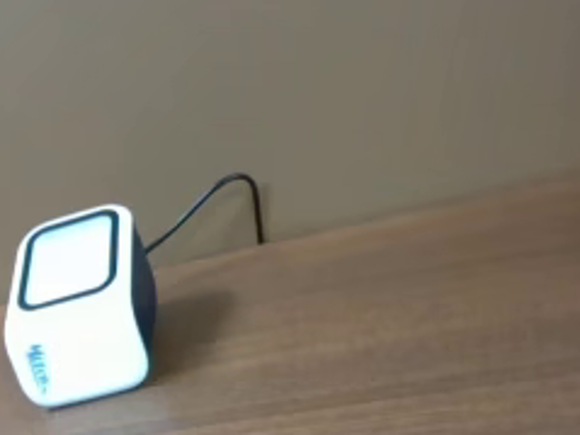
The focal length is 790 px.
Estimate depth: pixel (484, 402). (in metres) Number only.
0.391
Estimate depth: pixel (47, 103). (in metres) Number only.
0.605
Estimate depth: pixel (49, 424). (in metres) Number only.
0.479
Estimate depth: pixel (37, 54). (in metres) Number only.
0.589
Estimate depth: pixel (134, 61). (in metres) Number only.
0.586
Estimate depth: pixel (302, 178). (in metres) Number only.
0.617
